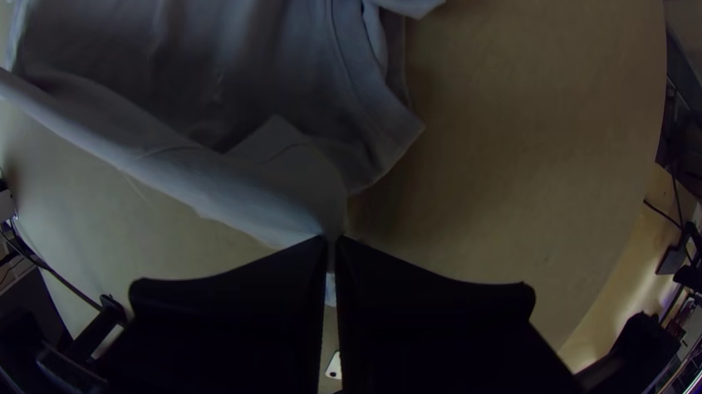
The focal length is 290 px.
The z-distance from the camera to pixel (x=367, y=221) is 205mm.
The real-world distance between pixel (x=545, y=259) and pixel (x=193, y=99) is approximately 326mm.
Pixel (x=545, y=259) appears at a camera distance of 221mm.
